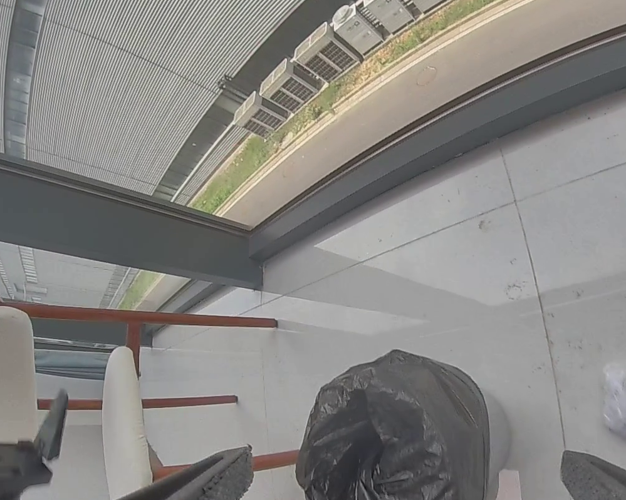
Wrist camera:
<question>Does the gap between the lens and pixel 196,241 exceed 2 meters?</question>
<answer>no</answer>
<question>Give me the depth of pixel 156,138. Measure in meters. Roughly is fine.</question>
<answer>0.69 meters</answer>
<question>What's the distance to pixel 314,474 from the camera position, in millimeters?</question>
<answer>372 millimeters</answer>
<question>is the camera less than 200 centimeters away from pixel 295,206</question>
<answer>yes</answer>
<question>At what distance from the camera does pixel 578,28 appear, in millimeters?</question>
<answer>364 millimeters</answer>
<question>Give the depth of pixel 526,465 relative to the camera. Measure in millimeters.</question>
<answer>348 millimeters</answer>
